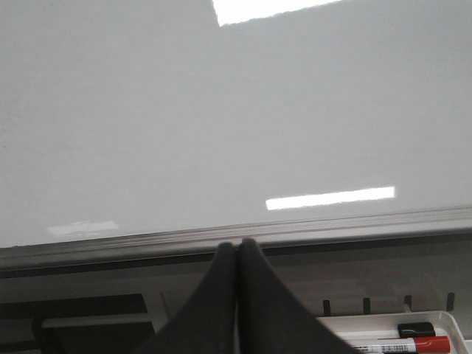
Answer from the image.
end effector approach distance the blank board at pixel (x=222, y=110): 22 cm.
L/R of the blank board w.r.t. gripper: Left.
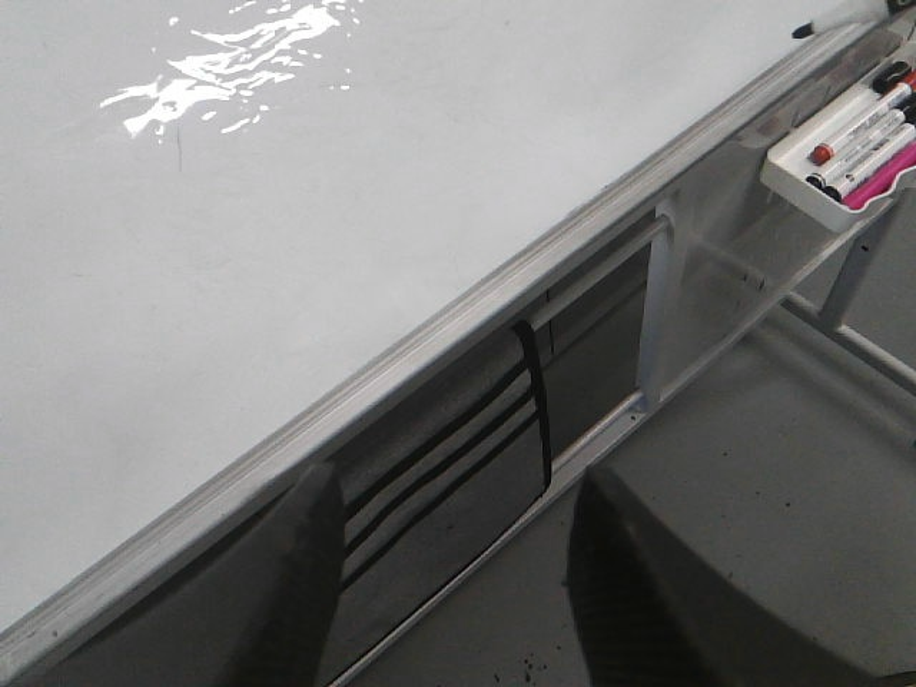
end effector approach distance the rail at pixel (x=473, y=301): 24 cm.
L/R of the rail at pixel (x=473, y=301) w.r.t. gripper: Right.
